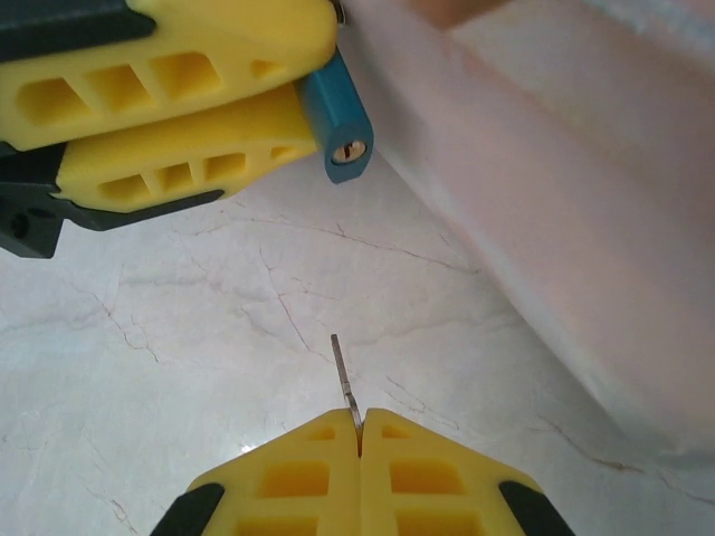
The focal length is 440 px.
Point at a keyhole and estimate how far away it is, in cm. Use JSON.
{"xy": [352, 149], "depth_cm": 9.6}
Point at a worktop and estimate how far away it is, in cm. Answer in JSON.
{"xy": [169, 336], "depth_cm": 21.9}
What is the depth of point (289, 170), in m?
0.217
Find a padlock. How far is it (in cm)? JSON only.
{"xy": [336, 112], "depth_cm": 8.8}
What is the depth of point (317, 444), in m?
0.075
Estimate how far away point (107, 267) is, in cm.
25.8
